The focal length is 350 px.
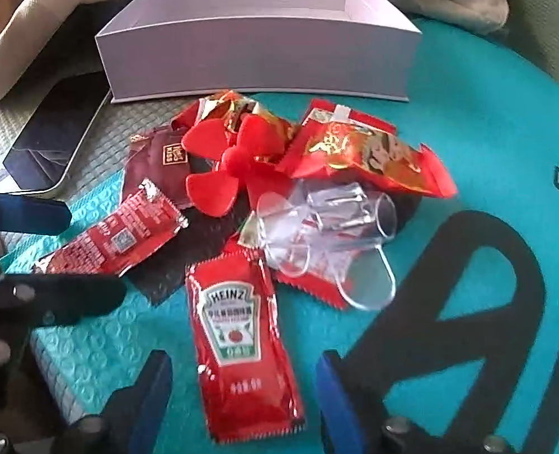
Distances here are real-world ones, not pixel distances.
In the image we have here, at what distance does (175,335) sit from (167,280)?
0.084 feet

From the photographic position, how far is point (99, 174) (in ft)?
0.615

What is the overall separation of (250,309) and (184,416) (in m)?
0.050

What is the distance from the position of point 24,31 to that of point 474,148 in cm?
37.9

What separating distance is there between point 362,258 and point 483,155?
13.2cm

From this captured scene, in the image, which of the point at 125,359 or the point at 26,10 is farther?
the point at 26,10

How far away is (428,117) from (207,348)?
0.681 ft

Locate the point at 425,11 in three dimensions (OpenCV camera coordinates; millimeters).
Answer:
(201, -293, 369)

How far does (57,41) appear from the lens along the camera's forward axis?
11.28 inches

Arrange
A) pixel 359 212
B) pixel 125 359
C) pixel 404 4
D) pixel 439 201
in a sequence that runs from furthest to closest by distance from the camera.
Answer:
pixel 404 4 → pixel 439 201 → pixel 359 212 → pixel 125 359

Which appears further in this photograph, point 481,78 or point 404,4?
point 404,4

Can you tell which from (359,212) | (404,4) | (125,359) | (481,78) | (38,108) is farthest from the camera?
(404,4)

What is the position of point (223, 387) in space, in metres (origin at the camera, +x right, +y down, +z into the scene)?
(-0.020, 0.058, 0.114)

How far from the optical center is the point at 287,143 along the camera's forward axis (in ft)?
0.560

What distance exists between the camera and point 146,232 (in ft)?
0.484

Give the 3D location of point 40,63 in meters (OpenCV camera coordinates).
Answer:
(-0.257, -0.194, 0.287)

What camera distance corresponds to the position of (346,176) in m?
0.153

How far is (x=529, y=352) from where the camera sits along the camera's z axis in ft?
0.433

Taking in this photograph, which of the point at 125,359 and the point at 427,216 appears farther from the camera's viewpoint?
the point at 427,216

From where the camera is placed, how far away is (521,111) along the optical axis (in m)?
0.254

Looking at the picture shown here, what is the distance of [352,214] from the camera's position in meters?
0.153

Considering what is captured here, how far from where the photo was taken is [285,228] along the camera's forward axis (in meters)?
0.152

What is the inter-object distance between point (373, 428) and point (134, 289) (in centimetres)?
11.7
